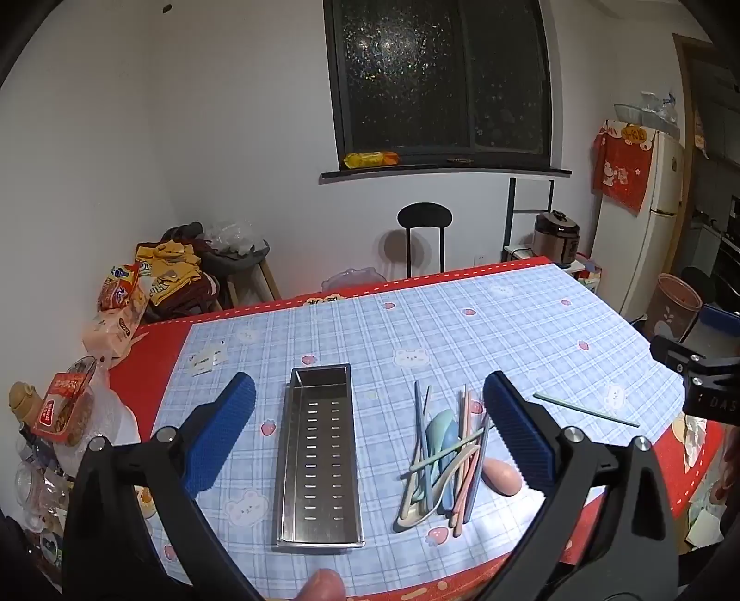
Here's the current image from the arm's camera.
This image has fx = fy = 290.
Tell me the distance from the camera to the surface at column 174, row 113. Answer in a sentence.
From the viewpoint of this photo, the surface at column 174, row 113 is 0.881 meters away.
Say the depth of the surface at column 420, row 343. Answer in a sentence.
Looking through the camera, the surface at column 420, row 343 is about 0.535 meters away.
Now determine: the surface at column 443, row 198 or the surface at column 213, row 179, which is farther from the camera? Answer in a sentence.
Out of the surface at column 443, row 198 and the surface at column 213, row 179, the one further from the camera is the surface at column 443, row 198.
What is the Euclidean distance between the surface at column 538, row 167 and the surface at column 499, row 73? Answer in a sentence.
The real-world distance between the surface at column 538, row 167 and the surface at column 499, row 73 is approximately 0.641 meters.
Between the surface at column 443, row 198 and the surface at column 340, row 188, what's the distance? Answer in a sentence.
The surface at column 443, row 198 and the surface at column 340, row 188 sit about 0.541 meters from each other.
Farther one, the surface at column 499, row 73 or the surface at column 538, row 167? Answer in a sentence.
In terms of distance to the camera, between the surface at column 499, row 73 and the surface at column 538, row 167 the larger belongs to the surface at column 538, row 167.
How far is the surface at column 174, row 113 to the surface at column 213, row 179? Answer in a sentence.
distance from the surface at column 174, row 113 to the surface at column 213, row 179 is roughly 0.420 meters
